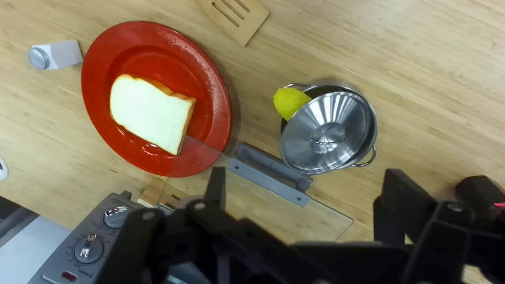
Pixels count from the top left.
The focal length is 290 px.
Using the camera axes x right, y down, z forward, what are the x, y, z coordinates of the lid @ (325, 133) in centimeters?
(8.9, -1.2, 35.4)

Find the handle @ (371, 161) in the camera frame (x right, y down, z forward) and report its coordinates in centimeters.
(18.0, 2.7, 43.9)

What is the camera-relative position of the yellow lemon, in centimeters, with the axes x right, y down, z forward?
(4.3, -5.0, 32.9)

